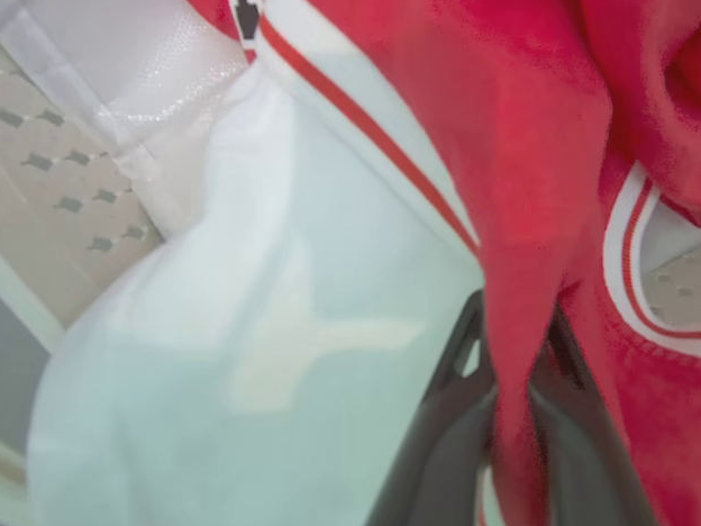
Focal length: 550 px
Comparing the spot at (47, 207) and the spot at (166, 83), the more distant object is the spot at (166, 83).
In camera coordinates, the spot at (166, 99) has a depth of 202 millimetres.
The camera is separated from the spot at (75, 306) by 145 millimetres.
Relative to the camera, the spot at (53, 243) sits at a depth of 150 millimetres.
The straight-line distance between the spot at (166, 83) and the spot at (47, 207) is 65 millimetres.
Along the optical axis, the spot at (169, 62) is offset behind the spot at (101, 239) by 33 millimetres.
